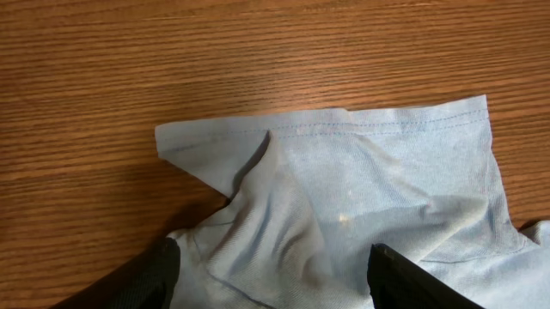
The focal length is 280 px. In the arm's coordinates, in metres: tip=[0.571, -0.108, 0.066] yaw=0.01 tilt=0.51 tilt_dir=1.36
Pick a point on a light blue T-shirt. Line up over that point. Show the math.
Light blue T-shirt: pixel (342, 180)
Going straight down, the gripper lands at: (260, 217)
Offset right in the picture ≈ 0.050 m
Offset up in the picture ≈ 0.021 m
Picture right, in the arm's axes = (cos(yaw), sin(yaw)) = (cos(0.01), sin(0.01)) = (1.000, 0.010)
Picture up, in the arm's axes = (-sin(yaw), cos(yaw)) = (-0.010, 1.000)
Move = offset right × picture right + offset up × picture up = 0.050 × (1.000, 0.010) + 0.021 × (-0.010, 1.000) = (0.050, 0.022) m
Target = tip + move = (0.571, -0.108) + (0.050, 0.022) = (0.621, -0.086) m
Length of the move = √(0.050² + 0.022²) = 0.055 m
Lined up to begin with (within 0.02 m)? 0.055 ≥ 0.02, so no
